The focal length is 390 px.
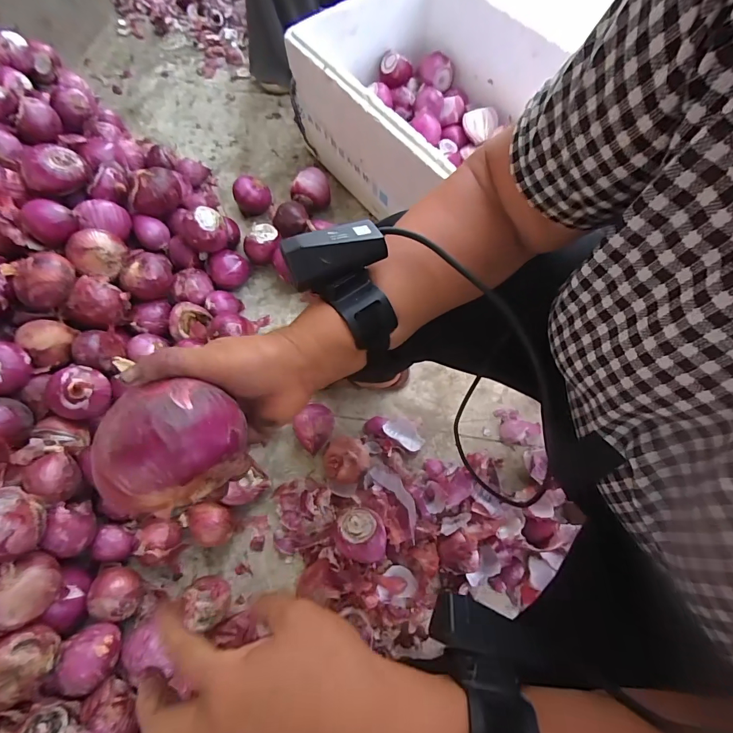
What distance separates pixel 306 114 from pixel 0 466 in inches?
36.08

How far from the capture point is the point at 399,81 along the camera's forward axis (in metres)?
0.977

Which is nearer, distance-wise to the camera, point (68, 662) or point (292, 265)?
point (292, 265)

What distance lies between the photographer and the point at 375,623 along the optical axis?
652 millimetres

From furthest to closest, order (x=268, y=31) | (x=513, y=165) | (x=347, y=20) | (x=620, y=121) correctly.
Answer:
(x=268, y=31) > (x=347, y=20) > (x=513, y=165) > (x=620, y=121)

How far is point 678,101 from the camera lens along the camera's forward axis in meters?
0.179

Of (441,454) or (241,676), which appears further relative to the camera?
(441,454)

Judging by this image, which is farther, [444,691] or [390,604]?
[390,604]

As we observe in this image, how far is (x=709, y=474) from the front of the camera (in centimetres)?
20.8

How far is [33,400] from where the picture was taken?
0.658 metres

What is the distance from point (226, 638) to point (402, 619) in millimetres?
288

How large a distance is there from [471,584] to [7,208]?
1048 mm

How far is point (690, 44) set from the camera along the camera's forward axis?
163 millimetres

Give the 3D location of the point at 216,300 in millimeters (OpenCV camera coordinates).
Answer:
(-314, -139, 820)

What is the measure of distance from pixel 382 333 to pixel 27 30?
1329 mm

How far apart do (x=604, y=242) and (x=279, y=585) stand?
27.82 inches

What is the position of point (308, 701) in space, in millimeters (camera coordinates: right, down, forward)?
(-28, 162, 190)

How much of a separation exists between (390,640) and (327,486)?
268mm

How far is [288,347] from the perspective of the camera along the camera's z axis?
0.262 metres

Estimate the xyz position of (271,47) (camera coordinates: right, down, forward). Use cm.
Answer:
(-25.0, -83.7, 102.7)

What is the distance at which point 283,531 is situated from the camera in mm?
708

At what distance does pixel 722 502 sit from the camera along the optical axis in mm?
200

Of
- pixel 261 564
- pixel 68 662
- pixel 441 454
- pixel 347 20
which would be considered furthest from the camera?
pixel 347 20
